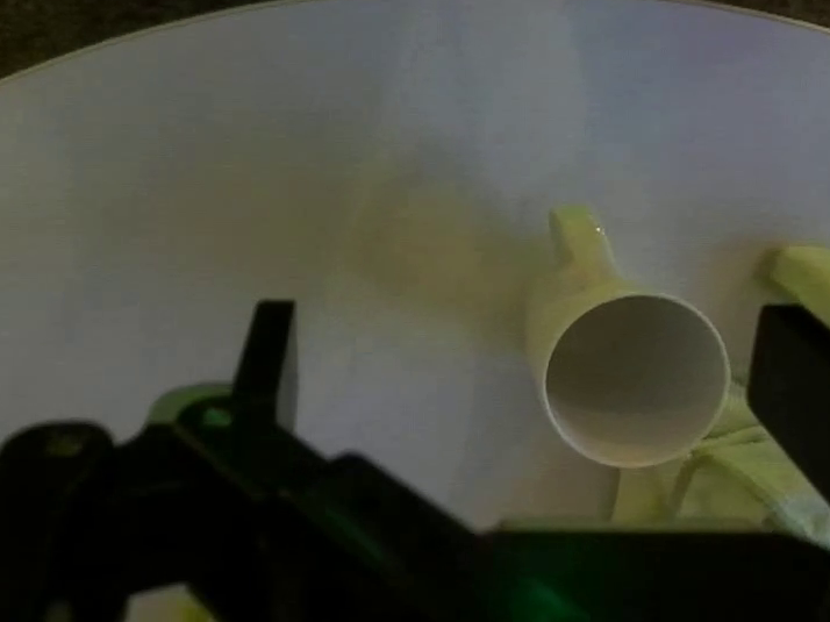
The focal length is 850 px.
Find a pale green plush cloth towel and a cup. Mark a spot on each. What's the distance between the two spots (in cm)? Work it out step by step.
Pale green plush cloth towel: pixel (737, 485), depth ≈ 48.5 cm
Cup: pixel (628, 360), depth ≈ 45.0 cm
Difference in the image plane ≈ 10.5 cm
Depth difference = 48.5 - 45.0 = 3.5 cm
Distance = √(difference in the image plane² + depth difference²) = √(10.5² + 3.5²) = 11.1 cm
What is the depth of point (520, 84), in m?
0.445
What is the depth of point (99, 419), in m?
0.489
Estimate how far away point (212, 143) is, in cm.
45.6
